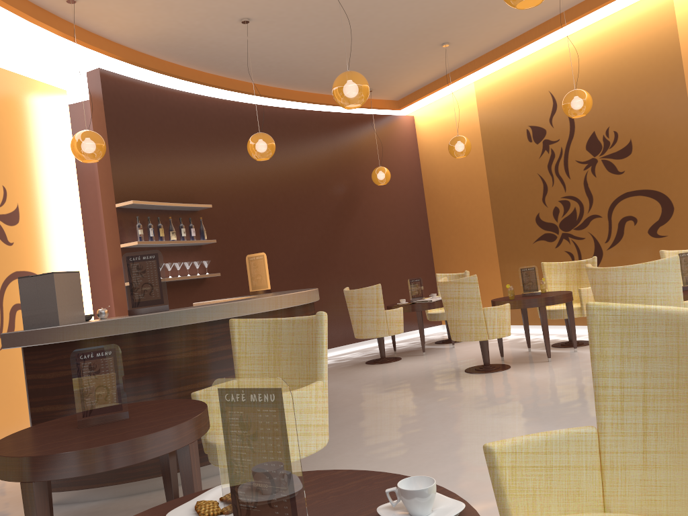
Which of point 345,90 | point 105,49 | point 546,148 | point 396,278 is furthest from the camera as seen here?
point 396,278

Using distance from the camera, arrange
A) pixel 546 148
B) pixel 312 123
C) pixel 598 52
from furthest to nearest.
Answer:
pixel 312 123 > pixel 546 148 > pixel 598 52

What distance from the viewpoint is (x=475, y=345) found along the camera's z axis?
26.8 feet

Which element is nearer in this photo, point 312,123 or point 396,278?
point 312,123

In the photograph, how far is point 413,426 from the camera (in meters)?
4.42

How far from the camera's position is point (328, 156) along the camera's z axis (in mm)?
9416

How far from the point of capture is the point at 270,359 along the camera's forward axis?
3.40 metres

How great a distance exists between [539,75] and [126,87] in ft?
17.6

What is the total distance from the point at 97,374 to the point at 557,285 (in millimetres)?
6178

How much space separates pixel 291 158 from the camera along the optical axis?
895 centimetres

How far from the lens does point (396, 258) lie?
9.99 meters

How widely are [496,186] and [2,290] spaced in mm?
6627

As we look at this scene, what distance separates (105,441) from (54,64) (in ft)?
18.3

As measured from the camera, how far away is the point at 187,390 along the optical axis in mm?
3798

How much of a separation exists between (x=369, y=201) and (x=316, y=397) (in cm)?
711

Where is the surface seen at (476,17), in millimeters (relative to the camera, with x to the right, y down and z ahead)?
(1568, -2846, 7040)

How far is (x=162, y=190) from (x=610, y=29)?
18.9ft

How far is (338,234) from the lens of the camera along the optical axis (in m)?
9.38

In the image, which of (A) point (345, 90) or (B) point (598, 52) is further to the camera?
(B) point (598, 52)

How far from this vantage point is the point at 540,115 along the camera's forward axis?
26.9 ft

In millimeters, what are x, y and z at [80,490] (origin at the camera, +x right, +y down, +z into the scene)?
(-1625, 1438, 3681)

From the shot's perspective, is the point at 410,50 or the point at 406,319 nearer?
the point at 410,50

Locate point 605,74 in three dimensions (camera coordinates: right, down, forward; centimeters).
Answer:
(320, -225, 732)
